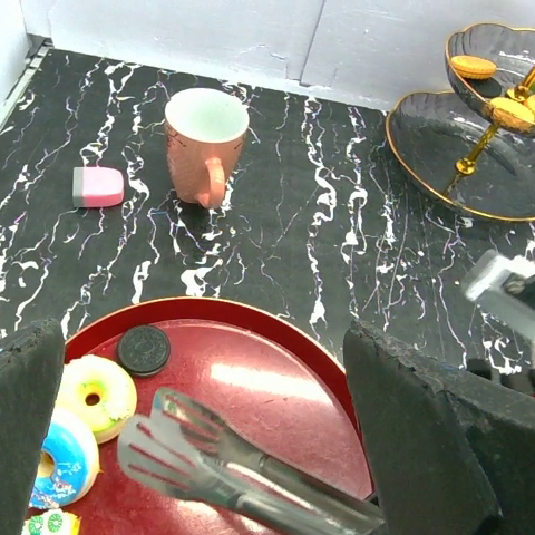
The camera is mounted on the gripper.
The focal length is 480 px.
From this view, does the beige mug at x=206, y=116 appear narrower than 3.9 cm?
[a] Yes
[b] No
-> b
Is the blue donut sitting left or right of the beige mug in the photo?
[a] left
[b] right
-> a
Quick one: is the blue donut closer to the lens than the beige mug, or farther?
[a] farther
[b] closer
-> b
Where is the beige mug vertically in the frame compared to the blue donut, up or down?
[a] down
[b] up
-> b
